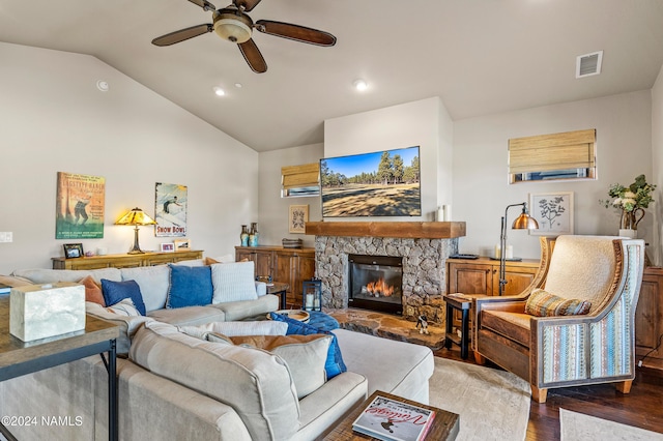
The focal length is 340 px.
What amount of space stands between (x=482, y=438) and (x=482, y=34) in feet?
10.8

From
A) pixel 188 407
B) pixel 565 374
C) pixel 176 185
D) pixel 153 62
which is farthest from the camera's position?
pixel 176 185

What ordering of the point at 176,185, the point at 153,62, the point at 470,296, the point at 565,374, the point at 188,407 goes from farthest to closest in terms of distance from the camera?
the point at 176,185
the point at 153,62
the point at 470,296
the point at 565,374
the point at 188,407

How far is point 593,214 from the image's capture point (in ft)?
12.7

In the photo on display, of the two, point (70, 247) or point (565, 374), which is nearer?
point (565, 374)

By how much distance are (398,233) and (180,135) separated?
3867 millimetres

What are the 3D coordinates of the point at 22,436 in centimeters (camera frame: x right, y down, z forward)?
(-167, 117, 183)

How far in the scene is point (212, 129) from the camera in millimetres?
6004

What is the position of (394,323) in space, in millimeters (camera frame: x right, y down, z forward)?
(775, 1275, 4184)

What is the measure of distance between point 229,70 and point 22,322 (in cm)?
388

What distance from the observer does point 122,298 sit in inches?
111

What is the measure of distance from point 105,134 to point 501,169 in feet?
17.6

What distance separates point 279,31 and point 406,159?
7.76ft

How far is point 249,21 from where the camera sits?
2.37 metres

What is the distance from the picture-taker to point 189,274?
3.50m

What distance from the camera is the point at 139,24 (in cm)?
369

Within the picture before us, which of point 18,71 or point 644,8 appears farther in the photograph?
point 18,71

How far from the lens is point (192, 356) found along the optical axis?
118cm

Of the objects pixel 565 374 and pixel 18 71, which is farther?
pixel 18 71

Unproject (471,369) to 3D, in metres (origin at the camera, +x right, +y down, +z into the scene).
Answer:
(1.30, 1.37, 3.12)

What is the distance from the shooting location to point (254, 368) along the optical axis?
1.07 m

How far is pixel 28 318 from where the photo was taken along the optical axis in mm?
1122

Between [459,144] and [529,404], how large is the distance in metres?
3.28
